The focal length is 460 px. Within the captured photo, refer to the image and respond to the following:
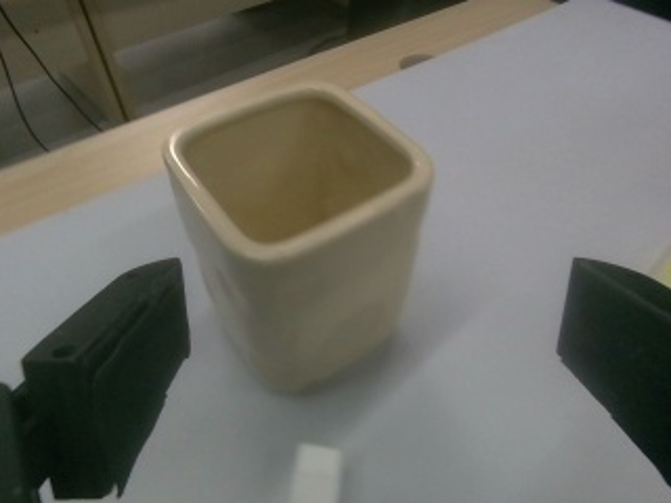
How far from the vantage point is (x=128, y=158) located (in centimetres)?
36.3

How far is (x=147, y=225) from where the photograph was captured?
28.6cm

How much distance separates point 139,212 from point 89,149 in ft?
0.40

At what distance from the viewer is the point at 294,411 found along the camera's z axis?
0.21 m

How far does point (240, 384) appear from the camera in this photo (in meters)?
0.22

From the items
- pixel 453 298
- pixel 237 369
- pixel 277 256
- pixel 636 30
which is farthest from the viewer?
pixel 636 30

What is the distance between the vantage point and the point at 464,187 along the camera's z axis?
1.032 ft

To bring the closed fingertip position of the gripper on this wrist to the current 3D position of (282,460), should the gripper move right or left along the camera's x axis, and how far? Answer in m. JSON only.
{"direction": "left", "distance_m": 0.031}

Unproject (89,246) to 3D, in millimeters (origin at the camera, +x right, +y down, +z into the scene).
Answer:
(-150, -3, 273)

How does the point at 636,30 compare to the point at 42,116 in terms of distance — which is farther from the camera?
the point at 42,116

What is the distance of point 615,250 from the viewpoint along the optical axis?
0.923 feet

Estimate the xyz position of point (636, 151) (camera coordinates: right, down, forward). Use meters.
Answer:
(0.226, -0.075, 0.344)

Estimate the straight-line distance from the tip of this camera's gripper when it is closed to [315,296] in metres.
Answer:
0.06

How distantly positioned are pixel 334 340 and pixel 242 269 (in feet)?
0.22

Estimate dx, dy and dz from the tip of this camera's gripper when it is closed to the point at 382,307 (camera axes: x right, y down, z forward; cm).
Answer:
(1.4, 1.8, 9.4)

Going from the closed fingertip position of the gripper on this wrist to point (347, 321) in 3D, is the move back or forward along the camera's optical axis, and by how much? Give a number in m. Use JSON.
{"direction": "forward", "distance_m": 0.078}

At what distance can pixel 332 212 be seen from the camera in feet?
0.77

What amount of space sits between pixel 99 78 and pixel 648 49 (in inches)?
53.94

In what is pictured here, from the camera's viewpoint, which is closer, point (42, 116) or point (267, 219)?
point (267, 219)

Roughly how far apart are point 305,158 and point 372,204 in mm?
70

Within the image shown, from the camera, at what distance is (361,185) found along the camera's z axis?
0.678 feet

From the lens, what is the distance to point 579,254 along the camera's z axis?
278 mm

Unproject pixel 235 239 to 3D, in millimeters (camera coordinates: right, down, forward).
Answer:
(-32, -4, 145)

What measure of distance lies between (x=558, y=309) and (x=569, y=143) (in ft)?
0.52

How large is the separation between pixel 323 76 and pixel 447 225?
238 mm

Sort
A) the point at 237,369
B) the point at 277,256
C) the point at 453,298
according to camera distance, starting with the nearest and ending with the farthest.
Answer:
the point at 277,256
the point at 237,369
the point at 453,298

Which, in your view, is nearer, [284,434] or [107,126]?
[284,434]
